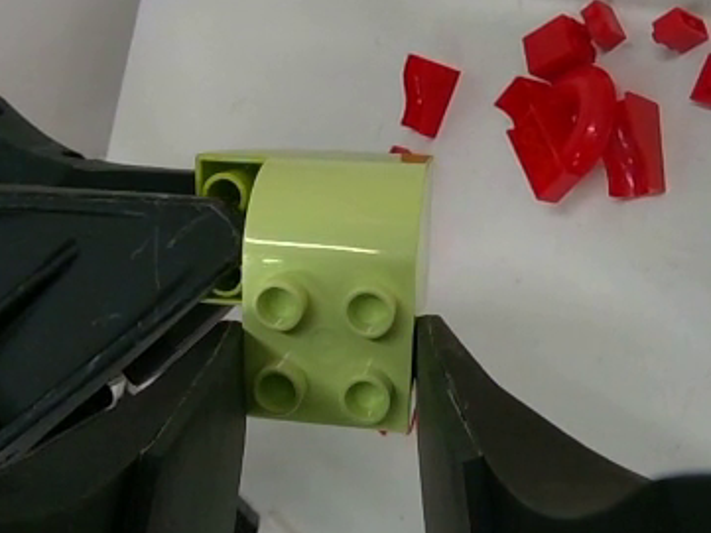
The distance from point (351, 71) to the green block near (327, 288) is 28.0 centimetres.
The camera is separated from the green block near (327, 288) by 13.8 centimetres.
The camera sees point (310, 419) at a depth of 14.1 centimetres.
Point (351, 71) is more remote from the camera than point (290, 240) by 25.9 centimetres.
The estimated depth of point (448, 32) from the camera is 34.5 centimetres.
The z-distance from the camera to point (211, 508) is 10.8 centimetres.
Point (450, 199) has a depth from the camera of 33.4 centimetres.
